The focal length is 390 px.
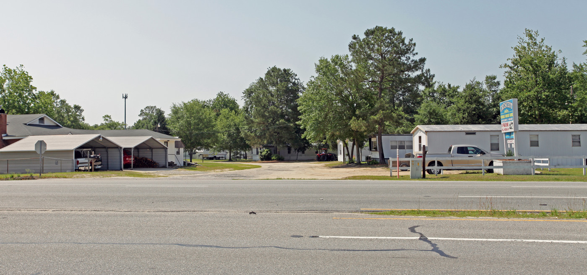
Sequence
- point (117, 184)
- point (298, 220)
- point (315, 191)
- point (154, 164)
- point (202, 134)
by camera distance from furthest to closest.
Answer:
point (202, 134), point (154, 164), point (117, 184), point (315, 191), point (298, 220)

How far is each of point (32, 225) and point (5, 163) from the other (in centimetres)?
2738

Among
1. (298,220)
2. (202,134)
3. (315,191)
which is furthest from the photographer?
(202,134)

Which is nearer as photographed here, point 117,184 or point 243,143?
point 117,184

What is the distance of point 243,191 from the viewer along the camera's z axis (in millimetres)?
13586

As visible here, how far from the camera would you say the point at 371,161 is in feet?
136

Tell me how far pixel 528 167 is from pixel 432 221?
1724 cm

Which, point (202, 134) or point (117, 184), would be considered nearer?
point (117, 184)

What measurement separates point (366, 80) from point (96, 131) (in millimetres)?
31215

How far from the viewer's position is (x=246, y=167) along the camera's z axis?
137 feet

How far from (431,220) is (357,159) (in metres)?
37.2

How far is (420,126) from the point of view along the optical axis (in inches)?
1302

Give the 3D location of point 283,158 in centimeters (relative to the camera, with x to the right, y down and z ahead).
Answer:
(-179, 358, 6581)

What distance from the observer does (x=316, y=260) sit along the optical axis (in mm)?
5426

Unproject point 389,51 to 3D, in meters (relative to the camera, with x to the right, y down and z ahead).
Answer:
(9.70, -8.68, 39.12)

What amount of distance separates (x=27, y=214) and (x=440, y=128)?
95.8ft

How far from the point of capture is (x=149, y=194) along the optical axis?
1277 cm

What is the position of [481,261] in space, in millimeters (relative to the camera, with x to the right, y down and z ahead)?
(2618, 1720, 5363)

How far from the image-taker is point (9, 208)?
10.1 meters

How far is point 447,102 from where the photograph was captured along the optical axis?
6619 cm

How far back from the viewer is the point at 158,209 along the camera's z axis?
986 cm

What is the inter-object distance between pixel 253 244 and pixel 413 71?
36.4m

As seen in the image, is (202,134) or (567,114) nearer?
(567,114)
